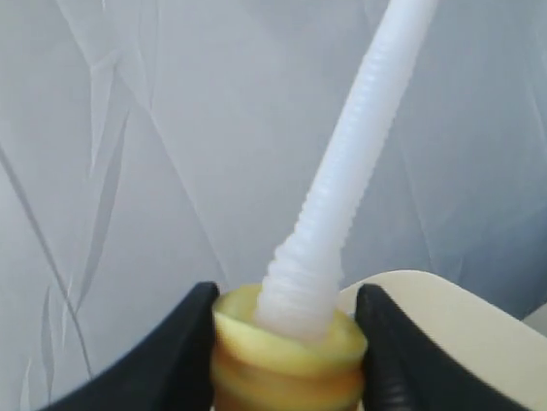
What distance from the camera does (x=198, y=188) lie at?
18.62 inches

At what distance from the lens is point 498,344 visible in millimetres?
373

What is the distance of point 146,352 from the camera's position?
8.5cm

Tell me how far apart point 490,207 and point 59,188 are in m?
0.528

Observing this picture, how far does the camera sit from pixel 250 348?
94mm

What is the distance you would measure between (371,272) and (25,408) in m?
0.398

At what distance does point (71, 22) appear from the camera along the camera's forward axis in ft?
1.273

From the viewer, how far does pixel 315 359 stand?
3.65 inches

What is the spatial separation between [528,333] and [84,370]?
403 millimetres

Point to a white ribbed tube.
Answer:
(344, 182)

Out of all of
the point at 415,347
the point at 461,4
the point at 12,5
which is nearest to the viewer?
the point at 415,347

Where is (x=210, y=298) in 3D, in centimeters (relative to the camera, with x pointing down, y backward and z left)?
(2.0, -10.6, 1.4)

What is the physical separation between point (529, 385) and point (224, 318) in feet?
1.100

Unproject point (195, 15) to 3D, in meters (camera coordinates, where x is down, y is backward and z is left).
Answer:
(-0.170, -0.425, 0.070)

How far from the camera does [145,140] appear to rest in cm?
43.7

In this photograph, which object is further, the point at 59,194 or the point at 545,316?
the point at 545,316

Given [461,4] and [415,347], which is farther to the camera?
[461,4]

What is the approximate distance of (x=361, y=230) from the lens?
22.54 inches
